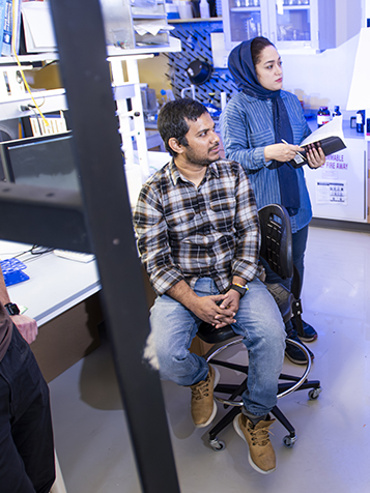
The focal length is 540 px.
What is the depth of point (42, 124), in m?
2.842
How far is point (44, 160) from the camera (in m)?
2.299
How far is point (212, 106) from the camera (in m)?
4.734
